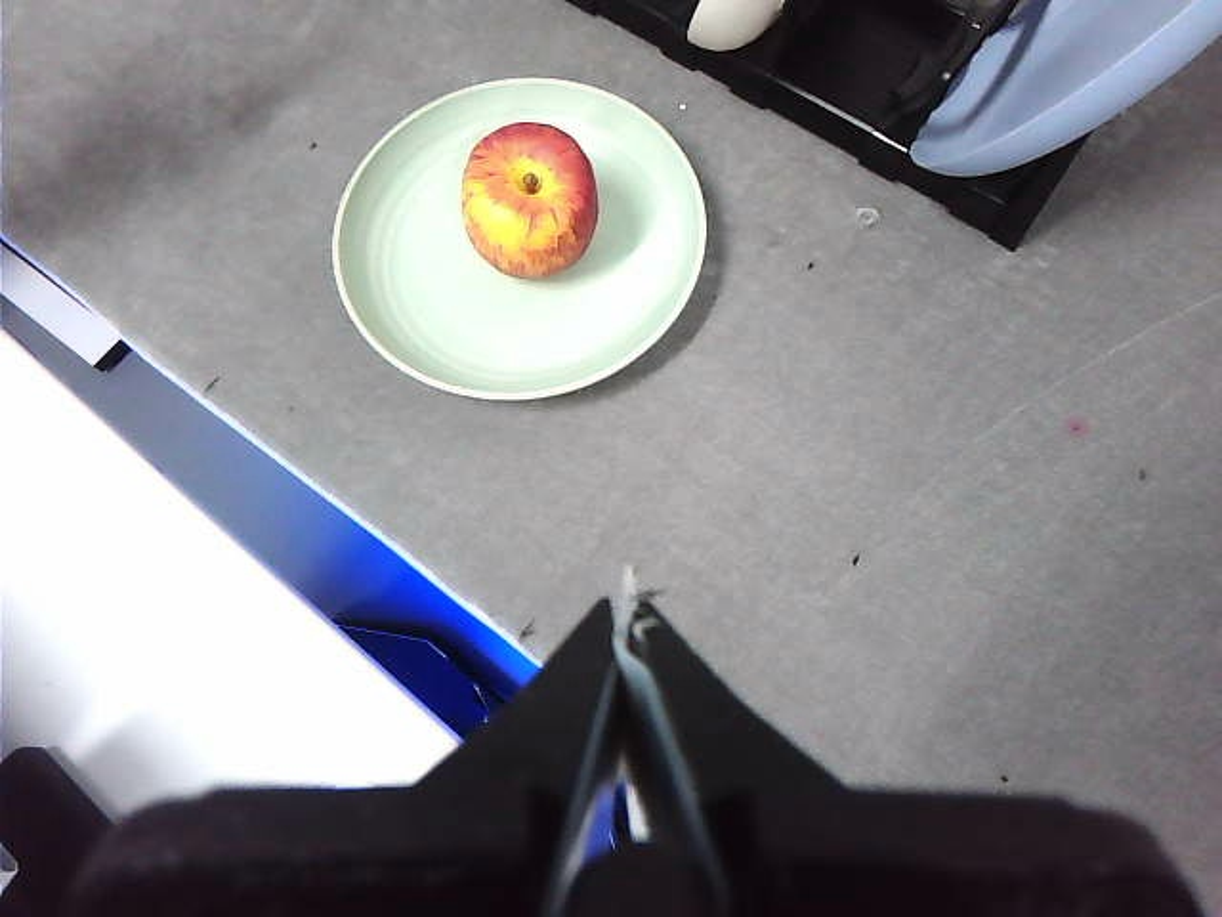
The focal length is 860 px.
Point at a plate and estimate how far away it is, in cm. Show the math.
Pixel: (611, 287)
Edge pixels: (333, 239), (705, 239)
Size in pixels = 705 - 333 = 372 px
Actual size ~ 19.8 cm
Distance from the camera = focal length * actual size / size in pixels = 860 * 19.8 / 372 = 45.8 cm
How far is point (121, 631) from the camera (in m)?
0.391
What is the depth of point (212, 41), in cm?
54.1
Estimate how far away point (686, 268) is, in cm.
45.2
